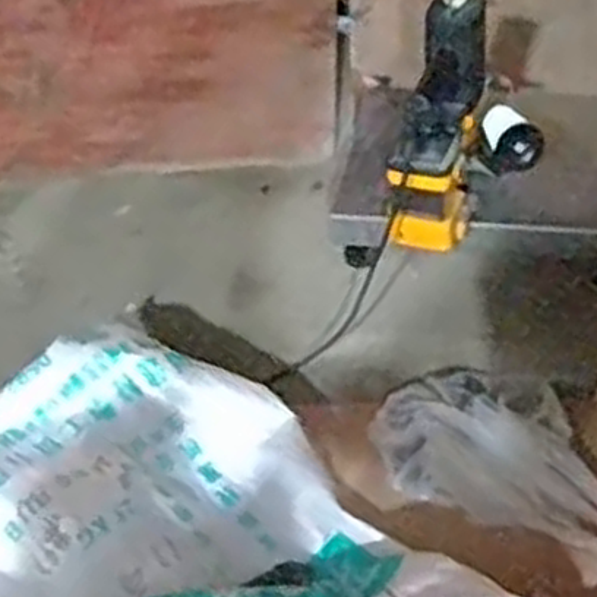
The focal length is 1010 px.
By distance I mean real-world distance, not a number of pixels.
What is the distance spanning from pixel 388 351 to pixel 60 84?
81.7 cm

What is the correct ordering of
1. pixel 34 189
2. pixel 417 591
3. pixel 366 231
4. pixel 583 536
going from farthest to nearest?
pixel 34 189 > pixel 366 231 > pixel 583 536 > pixel 417 591

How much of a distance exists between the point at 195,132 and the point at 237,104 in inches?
3.34

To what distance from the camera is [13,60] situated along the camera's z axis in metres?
1.808

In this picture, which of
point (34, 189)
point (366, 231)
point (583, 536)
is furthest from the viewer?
point (34, 189)

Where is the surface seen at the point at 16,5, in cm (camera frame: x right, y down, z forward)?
(-50.6, -52.2, 189.8)

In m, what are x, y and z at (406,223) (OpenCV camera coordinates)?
(0.132, -0.090, 1.247)

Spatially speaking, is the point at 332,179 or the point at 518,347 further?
the point at 332,179

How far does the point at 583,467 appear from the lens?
3.563ft

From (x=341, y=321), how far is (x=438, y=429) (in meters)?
0.242

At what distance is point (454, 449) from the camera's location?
1.136m

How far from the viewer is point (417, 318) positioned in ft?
4.369

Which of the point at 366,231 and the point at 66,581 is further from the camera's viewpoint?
the point at 366,231

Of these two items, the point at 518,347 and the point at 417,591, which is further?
the point at 518,347

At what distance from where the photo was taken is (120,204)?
159.2cm

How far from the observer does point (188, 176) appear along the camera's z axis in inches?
63.24

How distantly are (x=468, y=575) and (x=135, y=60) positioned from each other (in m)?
1.150

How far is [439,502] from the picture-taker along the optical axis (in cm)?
113.3

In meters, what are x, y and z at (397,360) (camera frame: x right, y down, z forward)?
(0.127, 0.081, 1.294)

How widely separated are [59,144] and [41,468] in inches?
30.44

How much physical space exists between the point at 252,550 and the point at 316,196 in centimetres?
59.4

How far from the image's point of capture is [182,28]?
5.946ft

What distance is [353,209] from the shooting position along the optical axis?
1.409 m
